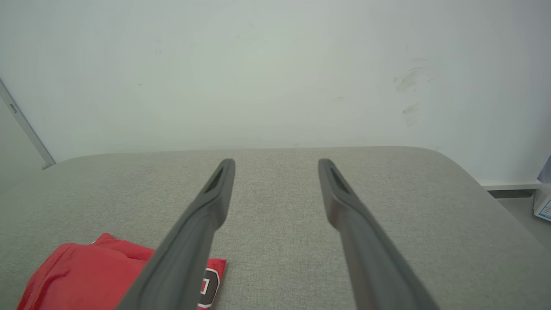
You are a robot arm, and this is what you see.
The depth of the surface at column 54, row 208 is 39.6 cm.
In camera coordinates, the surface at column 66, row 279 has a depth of 23.2 cm.
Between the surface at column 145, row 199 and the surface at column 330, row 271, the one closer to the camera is the surface at column 330, row 271.
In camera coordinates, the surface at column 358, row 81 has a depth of 62.0 cm.
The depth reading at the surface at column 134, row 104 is 74.9 cm.
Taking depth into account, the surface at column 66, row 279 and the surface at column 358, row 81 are 72.2 cm apart.
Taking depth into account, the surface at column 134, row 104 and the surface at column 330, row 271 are 82.0 cm apart.
